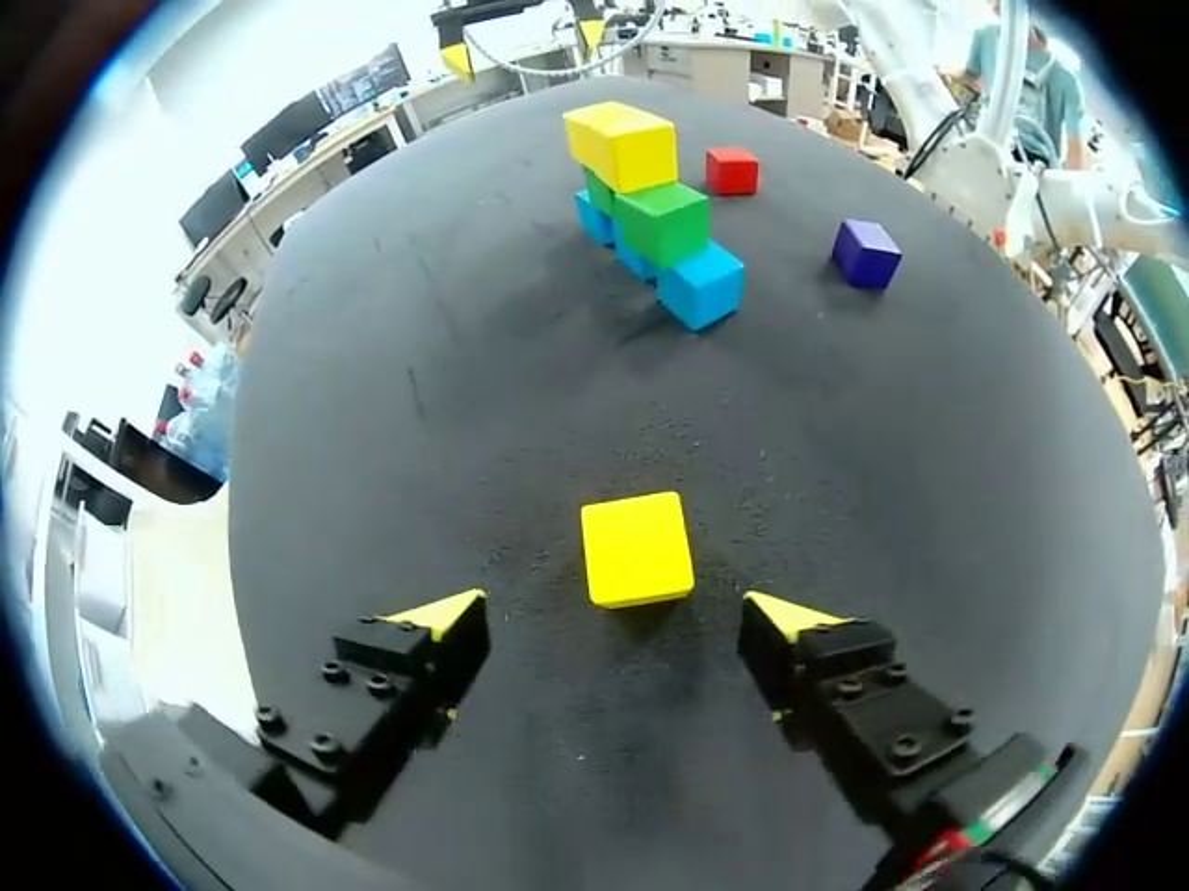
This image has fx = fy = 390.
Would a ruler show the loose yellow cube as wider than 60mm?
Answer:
no
